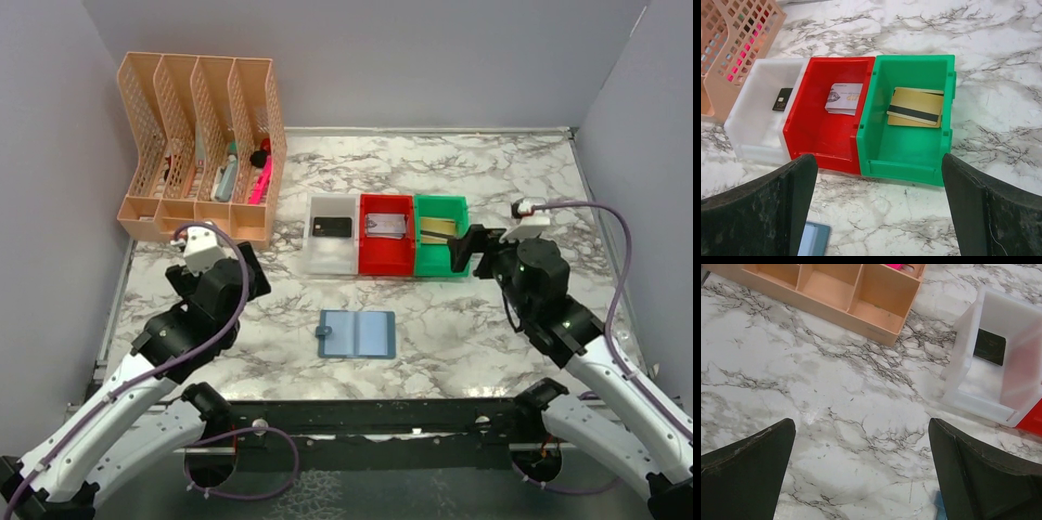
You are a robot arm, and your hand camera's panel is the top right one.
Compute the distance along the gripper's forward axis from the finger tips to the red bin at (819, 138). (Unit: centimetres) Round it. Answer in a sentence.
Along the gripper's pointing direction, the red bin at (819, 138) lies ahead of the fingertips by 17 centimetres.

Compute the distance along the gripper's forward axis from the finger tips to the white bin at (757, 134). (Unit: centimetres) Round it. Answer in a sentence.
Along the gripper's pointing direction, the white bin at (757, 134) lies ahead of the fingertips by 19 centimetres.

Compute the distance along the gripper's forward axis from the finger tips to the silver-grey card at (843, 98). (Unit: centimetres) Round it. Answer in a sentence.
Along the gripper's pointing direction, the silver-grey card at (843, 98) lies ahead of the fingertips by 23 centimetres.

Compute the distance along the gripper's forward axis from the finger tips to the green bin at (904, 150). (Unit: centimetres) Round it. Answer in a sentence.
Along the gripper's pointing direction, the green bin at (904, 150) lies ahead of the fingertips by 13 centimetres.

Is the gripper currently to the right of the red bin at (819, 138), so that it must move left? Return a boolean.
True

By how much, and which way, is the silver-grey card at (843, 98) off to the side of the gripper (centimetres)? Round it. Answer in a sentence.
The side offset from the fingertips to the silver-grey card at (843, 98) works out to 7 centimetres to the left.

